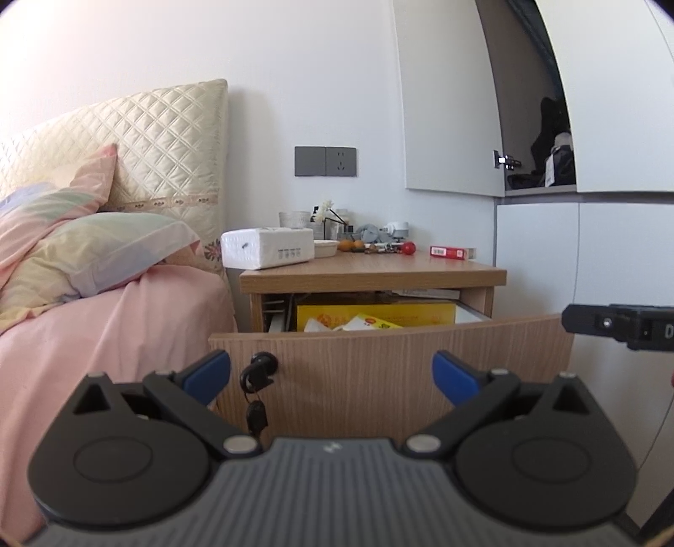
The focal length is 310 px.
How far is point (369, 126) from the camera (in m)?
0.825
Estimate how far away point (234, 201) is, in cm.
83.4
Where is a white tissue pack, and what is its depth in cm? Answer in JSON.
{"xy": [266, 248], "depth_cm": 46.2}
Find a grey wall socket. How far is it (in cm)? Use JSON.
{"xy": [320, 160], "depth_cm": 83.3}
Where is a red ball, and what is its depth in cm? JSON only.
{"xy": [408, 248], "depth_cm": 65.9}
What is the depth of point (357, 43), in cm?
77.0
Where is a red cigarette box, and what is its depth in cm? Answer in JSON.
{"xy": [451, 252], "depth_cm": 58.6}
